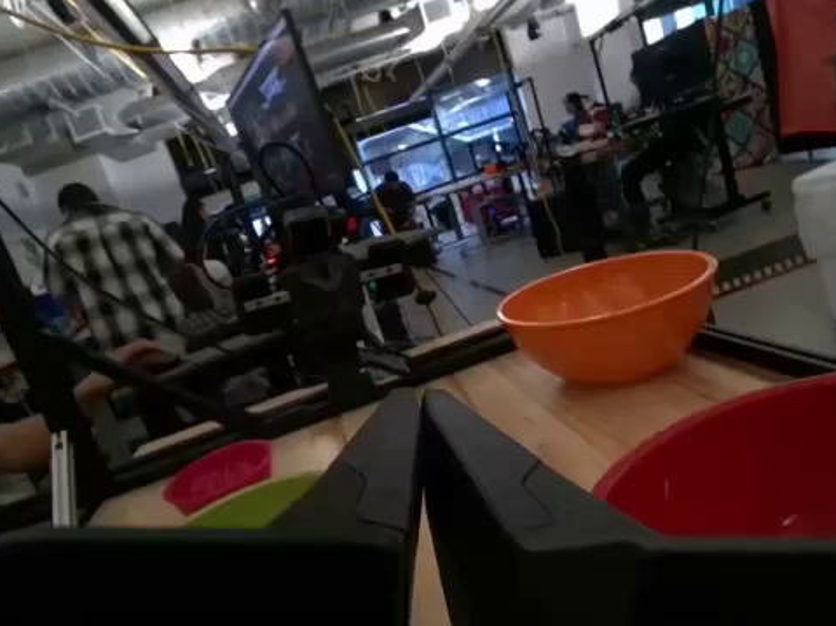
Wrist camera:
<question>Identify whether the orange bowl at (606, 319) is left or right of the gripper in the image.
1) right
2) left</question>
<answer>1)</answer>
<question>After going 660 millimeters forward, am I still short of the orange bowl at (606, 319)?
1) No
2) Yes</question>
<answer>1)</answer>
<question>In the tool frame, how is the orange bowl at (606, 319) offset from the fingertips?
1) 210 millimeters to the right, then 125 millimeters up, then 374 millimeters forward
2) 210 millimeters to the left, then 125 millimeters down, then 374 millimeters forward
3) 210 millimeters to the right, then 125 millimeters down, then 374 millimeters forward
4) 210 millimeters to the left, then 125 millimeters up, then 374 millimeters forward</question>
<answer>3)</answer>
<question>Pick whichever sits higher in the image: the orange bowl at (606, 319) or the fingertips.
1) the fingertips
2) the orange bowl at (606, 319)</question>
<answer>2)</answer>
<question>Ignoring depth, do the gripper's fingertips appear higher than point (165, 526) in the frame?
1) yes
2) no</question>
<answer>1)</answer>
